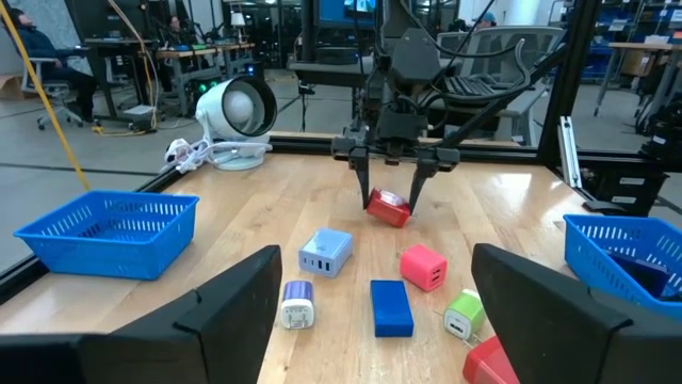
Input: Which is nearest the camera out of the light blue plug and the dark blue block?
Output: The dark blue block.
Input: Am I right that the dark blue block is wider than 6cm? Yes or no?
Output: No.
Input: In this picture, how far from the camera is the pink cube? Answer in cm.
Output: 36.0cm.
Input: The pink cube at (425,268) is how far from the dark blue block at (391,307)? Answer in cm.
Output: 6.1cm.
